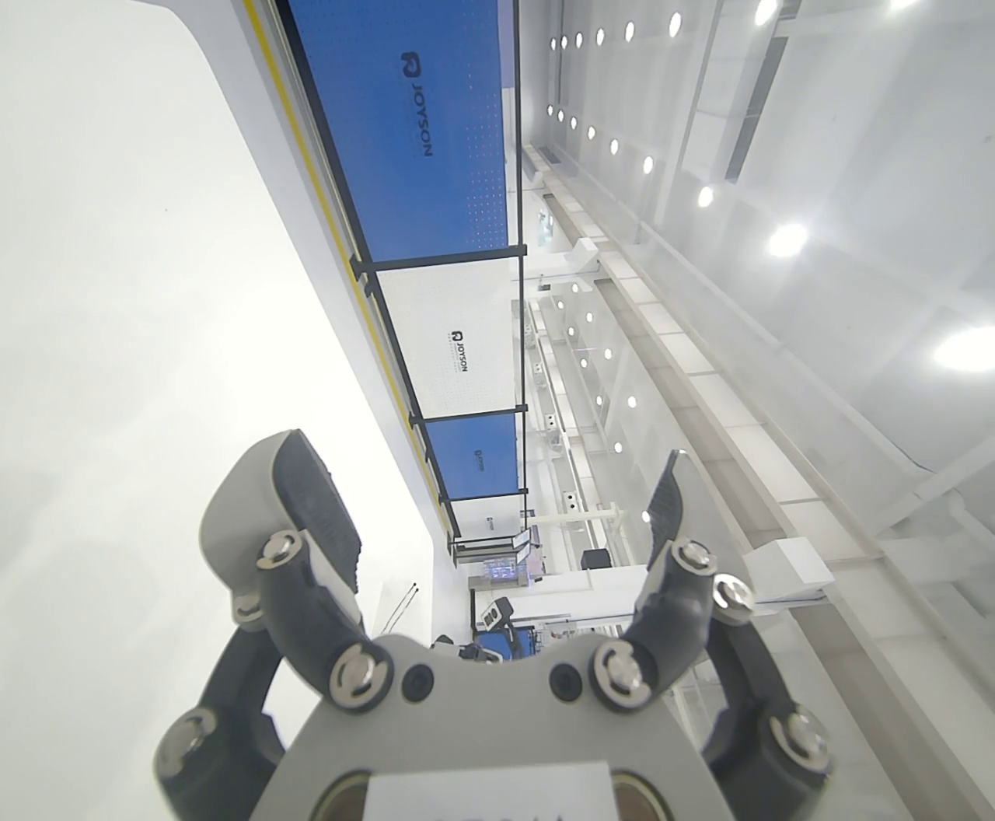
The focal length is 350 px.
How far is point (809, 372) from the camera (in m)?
3.866
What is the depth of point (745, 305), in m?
4.494
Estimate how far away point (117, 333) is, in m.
0.196
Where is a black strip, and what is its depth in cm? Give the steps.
Pixel: (509, 252)
Edge pixels: (361, 268), (527, 249)
Size in pixels = √((527 − 361)² + (268 − 249)²) = 167 px
Physical size ≈ 105.4 cm
Distance = focal length × physical size ÷ size in pixels = 350 × 105.4 ÷ 167 = 220.9 cm
